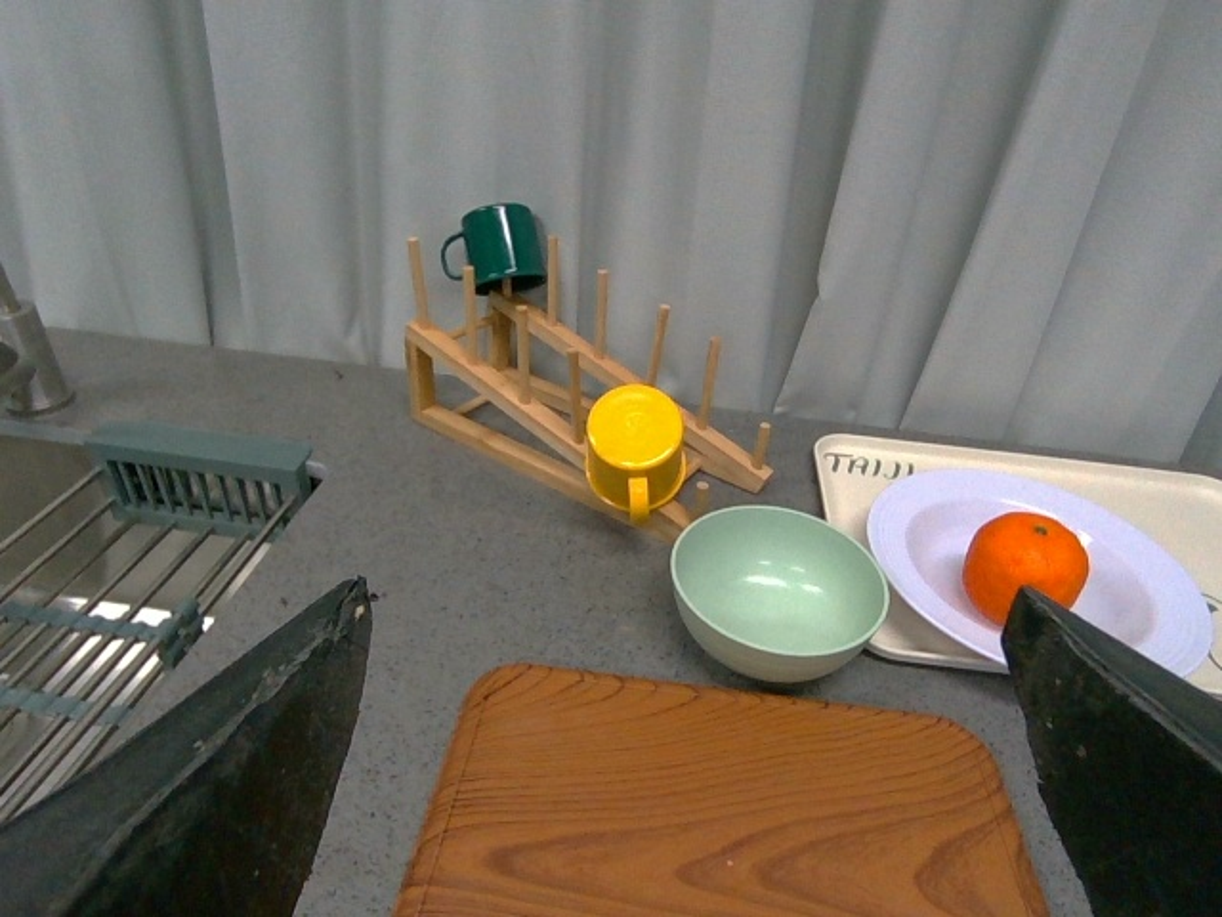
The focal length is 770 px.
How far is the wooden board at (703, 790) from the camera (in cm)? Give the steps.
Actual span: about 30.6 cm
Opposite edges: (436, 790), (1003, 790)
Span in the image = 1003 - 436 = 567 px
Depth = focal length * actual span / span in the image = 770 * 30.6 / 567 = 41.6 cm
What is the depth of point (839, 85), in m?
0.62
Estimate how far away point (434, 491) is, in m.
0.63
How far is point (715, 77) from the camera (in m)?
0.61
